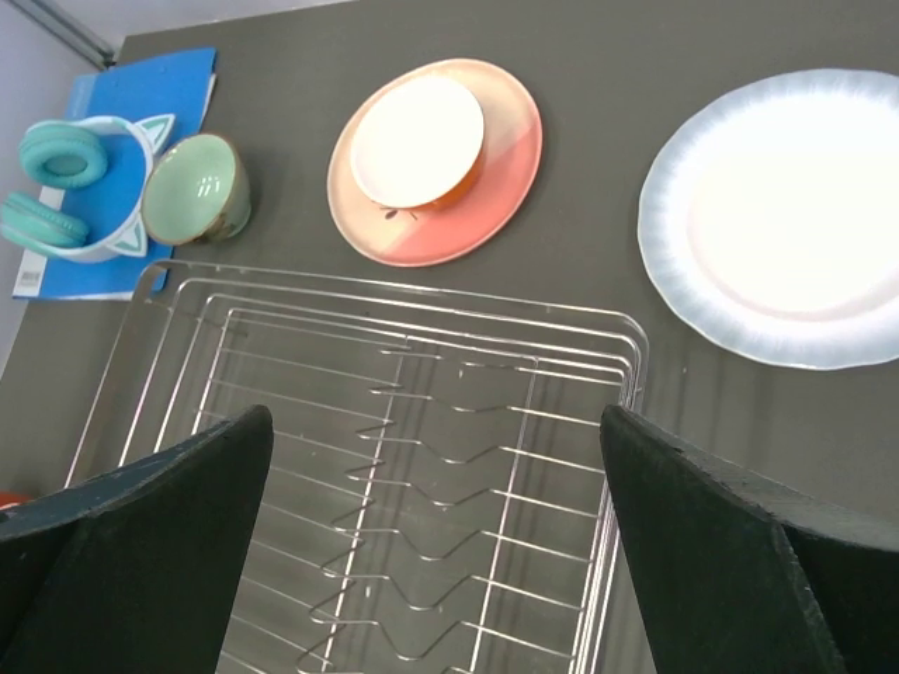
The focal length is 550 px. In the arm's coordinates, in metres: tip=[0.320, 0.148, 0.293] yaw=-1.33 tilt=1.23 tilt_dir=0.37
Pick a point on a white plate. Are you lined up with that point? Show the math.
White plate: pixel (787, 218)
Where the gripper would land if it went straight down: (576, 489)
Gap right in the picture ≈ 0.161 m
Gap up in the picture ≈ 0.173 m
Picture right, in the arm's axes = (cos(yaw), sin(yaw)) = (cos(-1.33), sin(-1.33)) = (0.238, -0.971)
Picture up, in the arm's axes = (-sin(yaw), cos(yaw)) = (0.971, 0.238)
Move = gap right × picture right + gap up × picture up = 0.161 × (0.238, -0.971) + 0.173 × (0.971, 0.238) = (0.206, -0.115) m
Goal = tip + move = (0.320, 0.148) + (0.206, -0.115) = (0.526, 0.033) m
Length of the move = √(0.206² + (-0.115)²) = 0.236 m
Lined up (within 0.02 m)? 0.236 ≥ 0.02, so no
